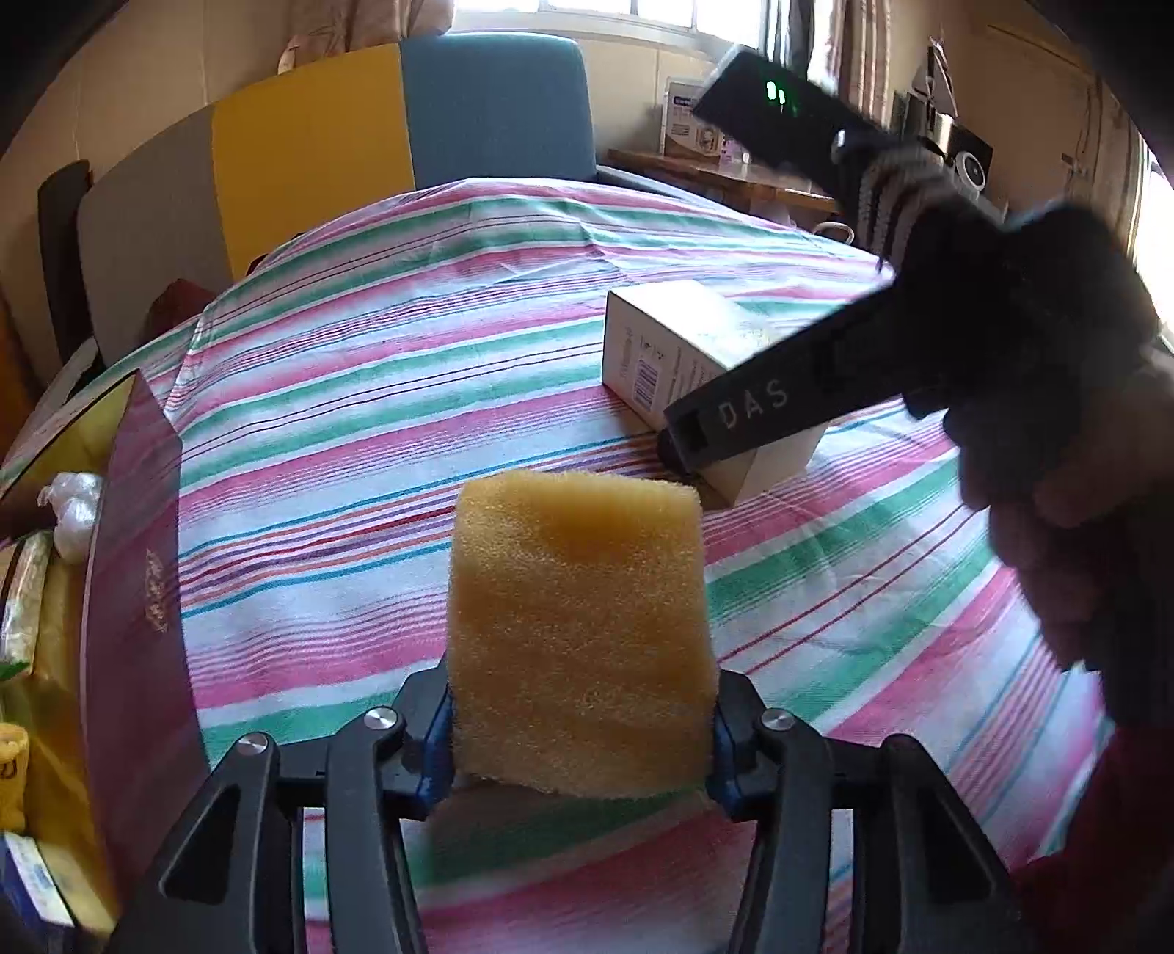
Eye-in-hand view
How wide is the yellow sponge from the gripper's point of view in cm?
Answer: Roughly 5.2 centimetres.
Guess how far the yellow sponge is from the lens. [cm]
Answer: The depth is 8.4 centimetres.
